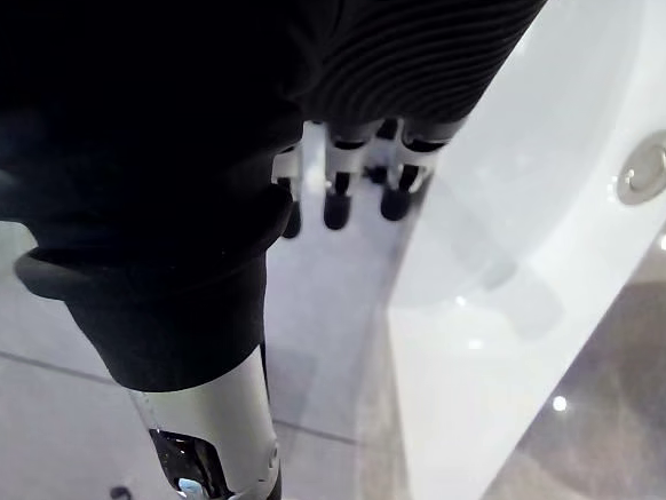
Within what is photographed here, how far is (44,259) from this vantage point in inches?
2.06

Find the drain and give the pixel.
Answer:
[649,167]

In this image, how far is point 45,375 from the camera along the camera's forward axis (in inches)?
25.96

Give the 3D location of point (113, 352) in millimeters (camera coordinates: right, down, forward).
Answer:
(-39, 19, 59)

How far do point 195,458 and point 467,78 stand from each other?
98mm

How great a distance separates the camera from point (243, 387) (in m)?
0.068

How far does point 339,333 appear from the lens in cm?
61.2

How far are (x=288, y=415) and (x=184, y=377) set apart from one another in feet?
2.307

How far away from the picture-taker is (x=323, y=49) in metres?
0.054

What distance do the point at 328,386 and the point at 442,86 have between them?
0.648 meters

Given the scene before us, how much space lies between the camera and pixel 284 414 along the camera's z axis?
685 millimetres

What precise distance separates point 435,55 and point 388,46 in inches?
0.40

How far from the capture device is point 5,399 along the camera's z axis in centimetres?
67.7

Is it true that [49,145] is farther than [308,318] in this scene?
No

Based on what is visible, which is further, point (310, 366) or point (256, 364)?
point (310, 366)

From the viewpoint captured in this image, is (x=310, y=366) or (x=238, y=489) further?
(x=310, y=366)

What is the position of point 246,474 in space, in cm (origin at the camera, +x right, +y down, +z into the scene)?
(-2.0, 5.2, 7.6)

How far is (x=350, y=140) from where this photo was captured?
101 mm
